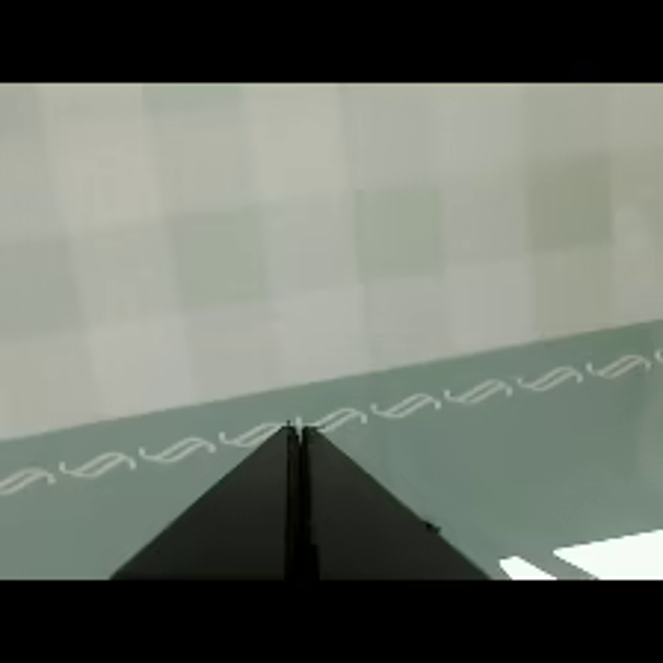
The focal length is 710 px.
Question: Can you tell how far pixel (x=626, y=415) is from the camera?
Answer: The photo places pixel (x=626, y=415) at a depth of 342 millimetres.

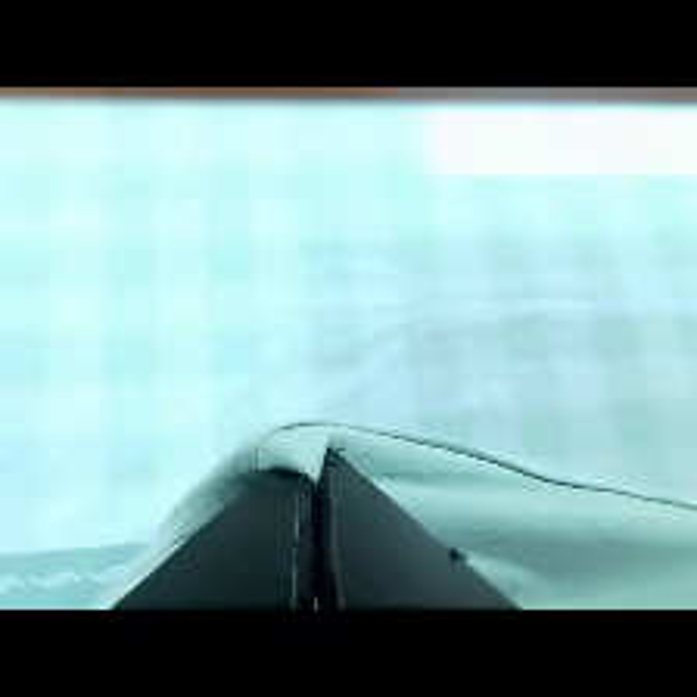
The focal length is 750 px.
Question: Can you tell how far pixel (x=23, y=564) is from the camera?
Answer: The photo places pixel (x=23, y=564) at a depth of 482 millimetres.

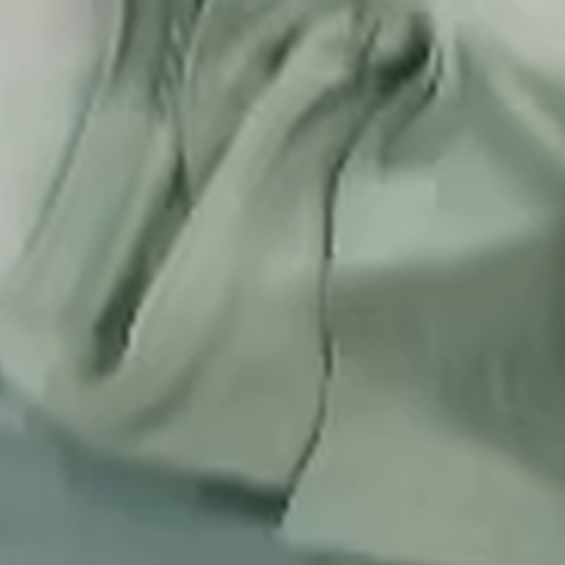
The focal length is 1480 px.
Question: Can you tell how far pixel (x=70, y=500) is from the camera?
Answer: The photo places pixel (x=70, y=500) at a depth of 396 millimetres.

